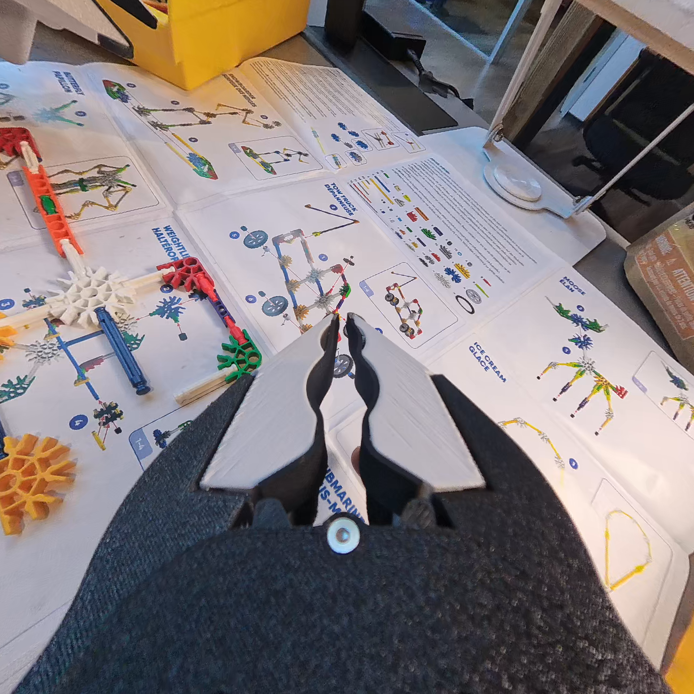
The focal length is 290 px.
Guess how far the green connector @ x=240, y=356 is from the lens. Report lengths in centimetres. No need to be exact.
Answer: I'd say 17 centimetres.
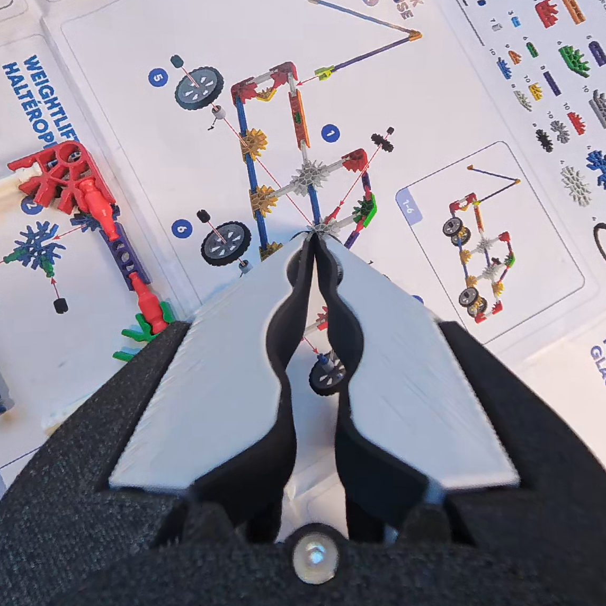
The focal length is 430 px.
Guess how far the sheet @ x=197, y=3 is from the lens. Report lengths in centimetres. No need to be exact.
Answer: I'd say 16 centimetres.
